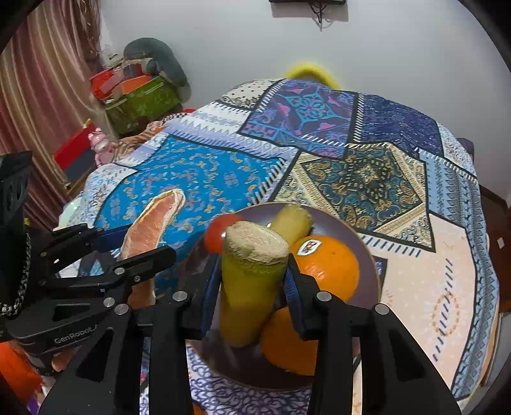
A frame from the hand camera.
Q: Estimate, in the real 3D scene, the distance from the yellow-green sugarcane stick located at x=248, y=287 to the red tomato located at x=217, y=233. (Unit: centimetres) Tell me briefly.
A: 9.2 centimetres or so.
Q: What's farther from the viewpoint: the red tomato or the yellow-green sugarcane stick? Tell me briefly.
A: That's the red tomato.
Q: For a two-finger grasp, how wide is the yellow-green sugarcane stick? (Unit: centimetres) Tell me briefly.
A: Somewhere near 3.1 centimetres.
